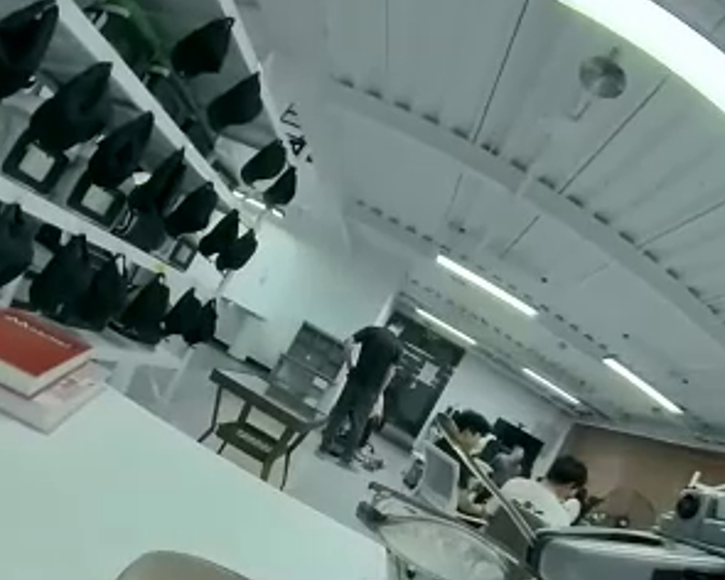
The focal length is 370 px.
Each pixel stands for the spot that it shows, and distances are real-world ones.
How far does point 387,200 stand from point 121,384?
3263mm

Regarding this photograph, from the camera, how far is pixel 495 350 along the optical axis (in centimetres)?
403.9

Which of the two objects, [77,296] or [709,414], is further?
[709,414]

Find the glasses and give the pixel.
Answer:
[448,551]

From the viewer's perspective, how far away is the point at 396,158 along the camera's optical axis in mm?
3480

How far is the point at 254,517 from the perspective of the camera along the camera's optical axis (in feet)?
1.52

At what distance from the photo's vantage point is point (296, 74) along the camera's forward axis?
8.266 feet

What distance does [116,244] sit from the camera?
1177mm

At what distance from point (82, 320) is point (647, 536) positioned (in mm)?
1698

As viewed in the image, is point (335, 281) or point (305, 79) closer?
point (305, 79)

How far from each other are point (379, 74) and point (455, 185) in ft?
3.80

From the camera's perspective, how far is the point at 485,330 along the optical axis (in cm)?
412.4

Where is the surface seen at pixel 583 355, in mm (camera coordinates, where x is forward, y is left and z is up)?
(3852, -2544, -631)

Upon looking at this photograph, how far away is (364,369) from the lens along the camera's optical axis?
370.4 cm

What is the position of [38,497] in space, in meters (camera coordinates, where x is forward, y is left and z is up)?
(0.262, 0.331, -0.180)

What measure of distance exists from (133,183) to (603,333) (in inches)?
174.31

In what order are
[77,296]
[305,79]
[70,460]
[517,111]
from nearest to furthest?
1. [70,460]
2. [77,296]
3. [517,111]
4. [305,79]

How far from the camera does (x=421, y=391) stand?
4.11 meters
